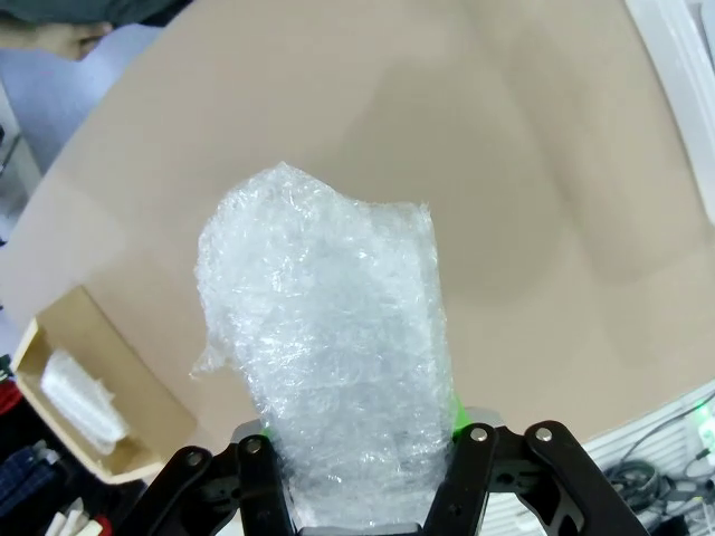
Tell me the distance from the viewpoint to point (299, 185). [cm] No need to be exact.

Maybe 10cm.

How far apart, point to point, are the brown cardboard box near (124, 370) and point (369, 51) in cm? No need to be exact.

About 45cm, straight-line.

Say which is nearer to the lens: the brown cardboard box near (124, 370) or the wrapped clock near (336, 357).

That would be the wrapped clock.

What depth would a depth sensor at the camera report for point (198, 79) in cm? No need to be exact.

Close to 31cm.

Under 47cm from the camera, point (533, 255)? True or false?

True.

